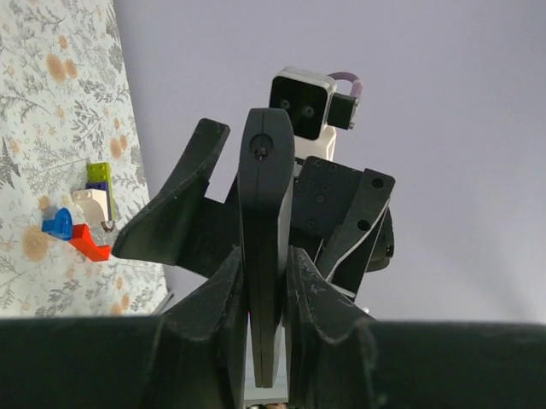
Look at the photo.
Operator: Depth-wise, point (34,25) or point (183,239): which comes first?
Robot: point (183,239)
Operator: Find the distance between point (471,114) and point (34,25). Report lengths in m. Leave out the unit.
Robot: 0.795
Operator: Distance of point (172,255) from camera < 0.1 meters? Reply YES or NO.
Robot: NO
Operator: Point (378,70) and point (183,239): distance? Report lengths in m. Leave out the unit.
Robot: 0.674
Operator: Along the viewing direction, how far away is point (369,303)? Report lengths in m. Leave out the unit.
Robot: 0.856
Operator: Roughly how far is point (242,80) from point (172,255) in the actual scene? Report lengths in m. Leave out the unit.
Robot: 0.642
Operator: Estimate depth: point (471,114). Report lengths in m. Leave out the unit.
Robot: 0.767
